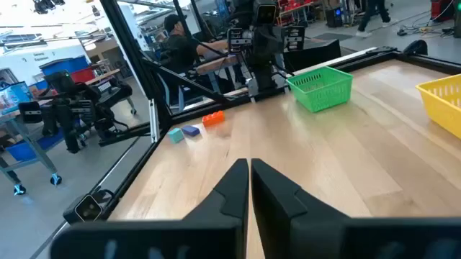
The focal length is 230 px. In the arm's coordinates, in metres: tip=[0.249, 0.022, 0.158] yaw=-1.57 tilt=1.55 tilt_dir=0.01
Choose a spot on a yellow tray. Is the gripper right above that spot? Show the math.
Yellow tray: pixel (441, 91)
Going straight down, the gripper lands: below the picture
Error right in the picture: about 0.286 m
Error up in the picture: about 0.253 m
Picture right, in the arm's axes = (cos(yaw), sin(yaw)) = (cos(-1.57), sin(-1.57)) = (0.001, -1.000)
Picture up, in the arm's axes = (-sin(yaw), cos(yaw)) = (1.000, 0.001)
Move = error right * picture right + error up * picture up = 0.286 * (0.001, -1.000) + 0.253 * (1.000, 0.001) = (0.253, -0.286) m
New position = tip + move = (0.249, 0.022) + (0.253, -0.286) = (0.502, -0.264) m
Length of the move = sqrt(0.253^2 + (-0.286)^2) = 0.382 m
Lined up (within 0.02 m)? 0.382 >= 0.02, so no
